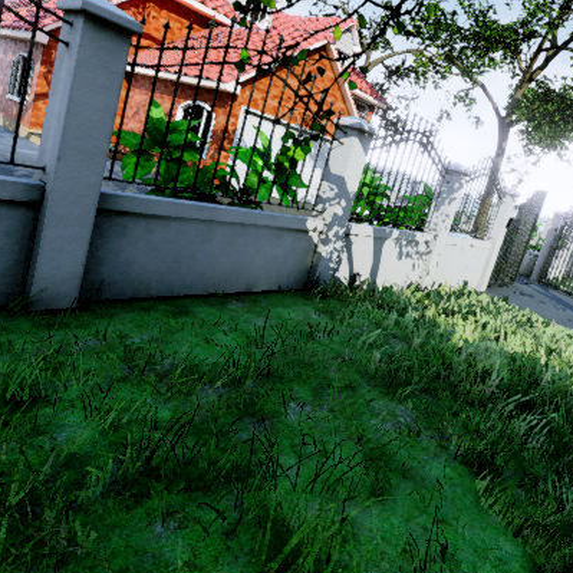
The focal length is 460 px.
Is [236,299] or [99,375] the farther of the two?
[236,299]

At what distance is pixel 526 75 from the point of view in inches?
971

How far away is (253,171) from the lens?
621 cm

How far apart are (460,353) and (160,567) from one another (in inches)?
150

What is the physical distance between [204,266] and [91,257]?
3.81ft

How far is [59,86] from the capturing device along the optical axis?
3.33 meters

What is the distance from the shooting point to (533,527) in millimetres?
2686

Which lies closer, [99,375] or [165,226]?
[99,375]

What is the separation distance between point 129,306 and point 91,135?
1.49m

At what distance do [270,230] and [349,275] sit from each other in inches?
76.8

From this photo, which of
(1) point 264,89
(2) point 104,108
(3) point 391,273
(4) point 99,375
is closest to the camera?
(4) point 99,375

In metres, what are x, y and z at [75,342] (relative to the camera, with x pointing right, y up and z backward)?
(-1.34, -0.34, -3.16)

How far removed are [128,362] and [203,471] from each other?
4.04 feet

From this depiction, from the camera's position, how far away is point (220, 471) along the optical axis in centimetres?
253

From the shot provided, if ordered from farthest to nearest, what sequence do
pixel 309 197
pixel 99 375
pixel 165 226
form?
pixel 309 197 → pixel 165 226 → pixel 99 375

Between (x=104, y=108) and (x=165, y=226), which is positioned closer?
(x=104, y=108)

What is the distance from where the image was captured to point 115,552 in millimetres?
1983

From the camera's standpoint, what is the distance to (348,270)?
6.75m

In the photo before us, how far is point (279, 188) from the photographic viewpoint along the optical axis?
20.0ft

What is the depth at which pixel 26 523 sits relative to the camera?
2018 millimetres

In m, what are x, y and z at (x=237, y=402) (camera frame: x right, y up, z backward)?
(-0.31, -0.75, -3.18)

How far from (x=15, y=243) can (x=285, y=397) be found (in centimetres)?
226

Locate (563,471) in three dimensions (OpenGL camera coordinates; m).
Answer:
(1.91, -1.26, -3.13)
